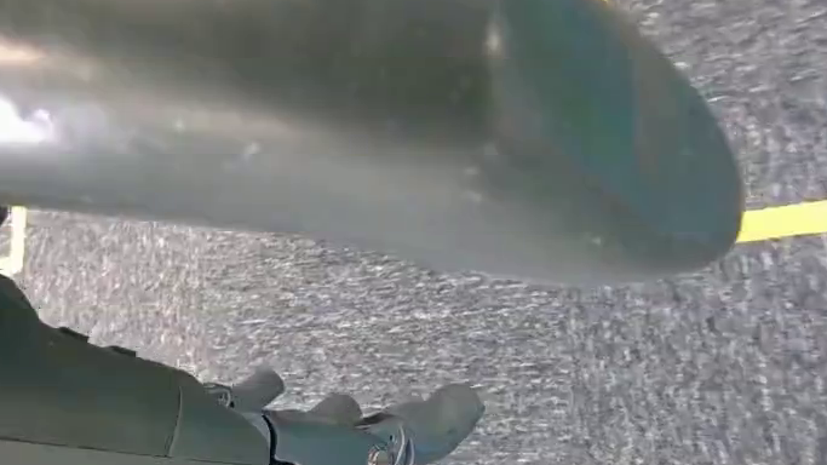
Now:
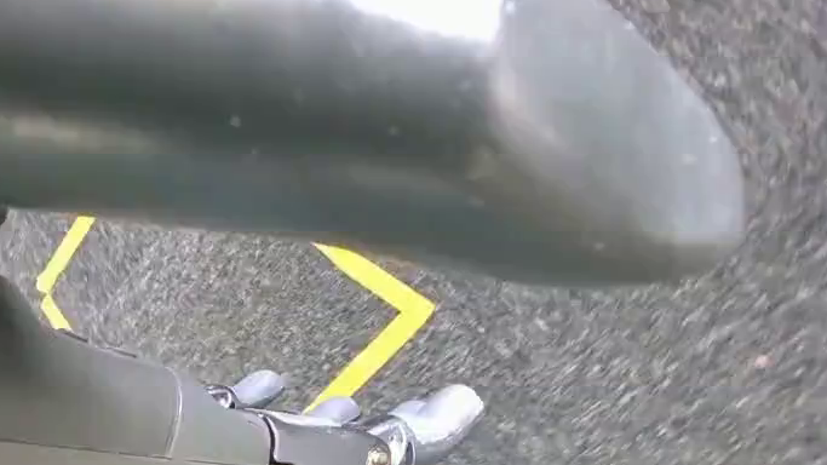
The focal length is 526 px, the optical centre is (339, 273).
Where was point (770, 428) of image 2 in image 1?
[802, 391]
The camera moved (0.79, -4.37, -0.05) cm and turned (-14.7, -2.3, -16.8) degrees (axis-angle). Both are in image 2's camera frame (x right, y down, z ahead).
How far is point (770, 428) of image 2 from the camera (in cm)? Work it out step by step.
Match in image 1: (802, 391)
Lens distortion: small
Without the rotation = (802, 391) rotated by (14.7, 2.3, 16.8) degrees = (779, 386)
Shift in y = 386 - 428 = -42 px
Pixels from centre = 386 - 273 = 113 px
Depth = (focal length · move down - pixels from centre · move ahead) / shift = (526 · (-4.37) - 113 · (-0.05)) / (-42) = (-2298.62 - (-5.65)) / (-42) = -2292.97 / (-42) = 54.6 cm
